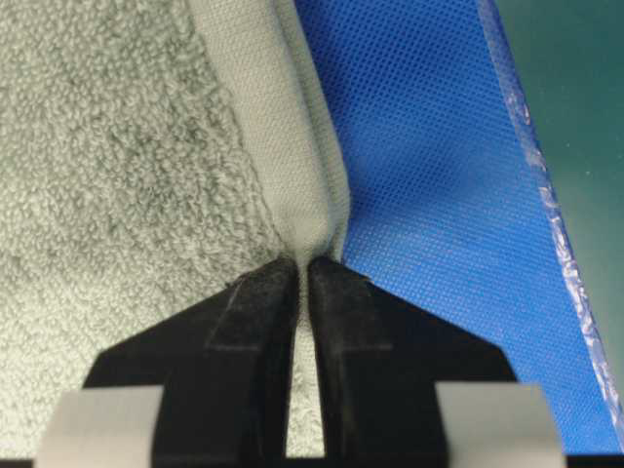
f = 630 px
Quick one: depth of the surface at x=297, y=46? Roughly 15.6 cm.
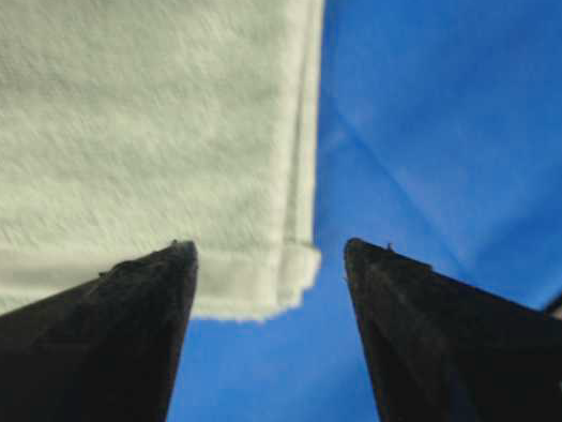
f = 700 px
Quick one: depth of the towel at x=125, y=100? Roughly 25.8 cm.
